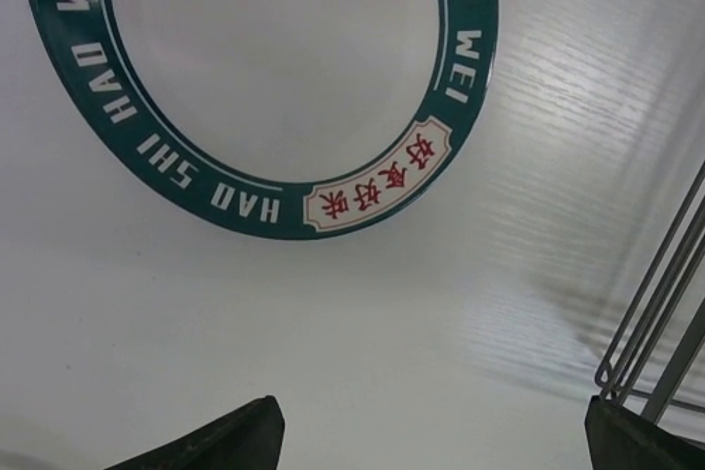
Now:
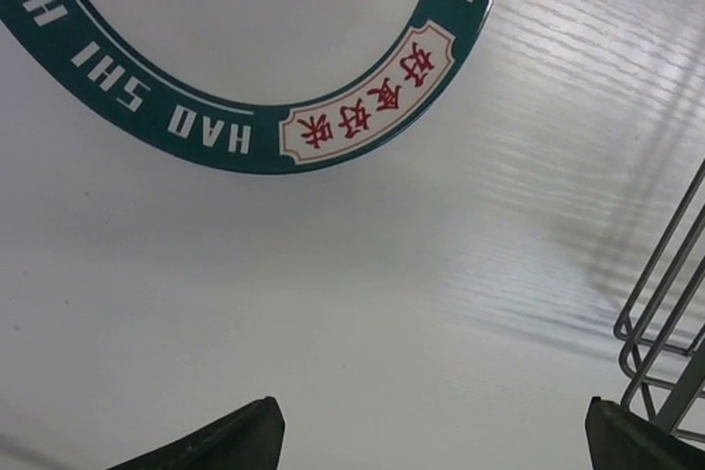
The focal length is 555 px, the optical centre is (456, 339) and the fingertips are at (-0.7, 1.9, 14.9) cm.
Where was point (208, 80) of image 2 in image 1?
[245, 162]
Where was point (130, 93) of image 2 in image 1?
[181, 174]
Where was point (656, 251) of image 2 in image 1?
[630, 308]
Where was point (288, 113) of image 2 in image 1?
[311, 189]
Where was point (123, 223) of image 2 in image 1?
[166, 278]
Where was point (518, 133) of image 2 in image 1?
[509, 205]
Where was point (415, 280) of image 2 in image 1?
[418, 330]
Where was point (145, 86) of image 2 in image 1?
[194, 168]
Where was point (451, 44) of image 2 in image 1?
[449, 135]
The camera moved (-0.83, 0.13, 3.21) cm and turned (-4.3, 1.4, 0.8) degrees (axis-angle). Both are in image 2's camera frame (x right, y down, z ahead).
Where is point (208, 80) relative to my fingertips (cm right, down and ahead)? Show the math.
In image 1: (245, 162)
Lens distortion: small
Without the rotation = (245, 162) rotated by (4.3, -1.4, -0.8) degrees = (220, 116)
Disparity in y = 116 - 80 = 36 px
Pixels from centre = 116 - 339 = -223 px
Depth = (focal length · move down - pixels from centre · move ahead) / disparity = (555 · 0.13 - (-223) · 3.21) / 36 = (72.15 - (-715.83)) / 36 = 787.98 / 36 = 21.9 cm
Right of the camera = (x - centre x) · depth / focal length = (208 - 456) · 21.9 / 555 = -9.8 cm
Down from the camera = (y - centre y) · depth / focal length = (80 - 339) · 21.9 / 555 = -10.2 cm
Offset = (right, down, depth) - fingertips = (-9.8, -10.2, 21.9) - (-0.7, 1.9, 14.9) = (-9.1, -12.1, 7.0) cm
Between the fingers? no
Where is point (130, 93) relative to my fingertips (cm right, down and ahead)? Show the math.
In image 1: (181, 174)
Lens distortion: small
Without the rotation = (181, 174) rotated by (4.3, -1.4, -0.8) degrees = (154, 129)
Disparity in y = 129 - 93 = 36 px
Pixels from centre = 129 - 339 = -210 px
Depth = (focal length · move down - pixels from centre · move ahead) / disparity = (555 · 0.13 - (-210) · 3.21) / 36 = (72.15 - (-674.1)) / 36 = 746.25 / 36 = 20.7 cm
Right of the camera ≈ -12.3 cm
Down from the camera ≈ -9.3 cm
Offset = (right, down, depth) - fingertips = (-12.3, -9.3, 20.7) - (-0.7, 1.9, 14.9) = (-11.6, -11.2, 5.8) cm
Between the fingers? no
